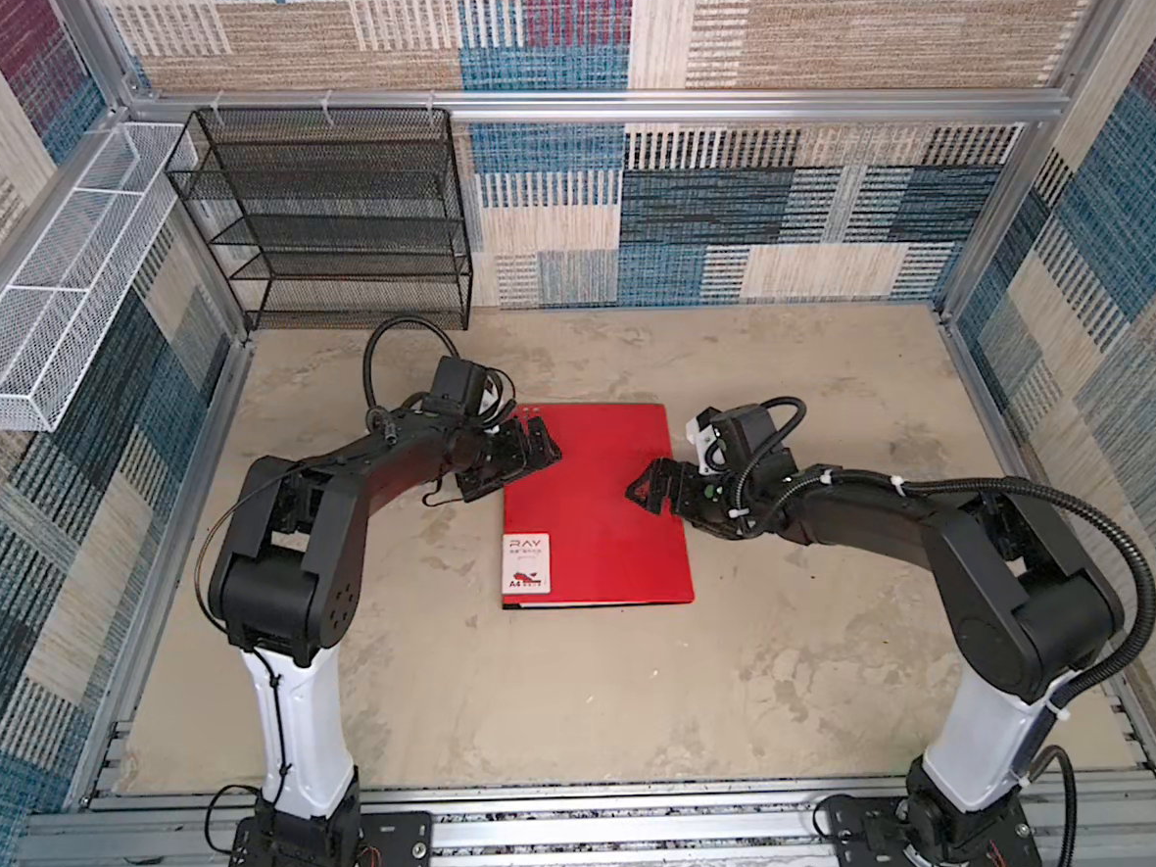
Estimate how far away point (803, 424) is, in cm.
81.0
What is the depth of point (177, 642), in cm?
90.1
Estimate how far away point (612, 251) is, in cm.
118.9
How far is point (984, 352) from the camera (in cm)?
119.4
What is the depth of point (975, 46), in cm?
93.6
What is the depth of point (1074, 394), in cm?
97.9
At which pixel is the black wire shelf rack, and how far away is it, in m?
(315, 218), 1.123 m
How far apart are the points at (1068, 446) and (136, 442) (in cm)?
124.1
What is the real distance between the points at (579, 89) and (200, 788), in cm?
93.3
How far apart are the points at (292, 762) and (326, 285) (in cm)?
78.8
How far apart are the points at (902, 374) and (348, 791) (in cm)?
95.0
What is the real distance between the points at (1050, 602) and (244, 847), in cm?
76.8
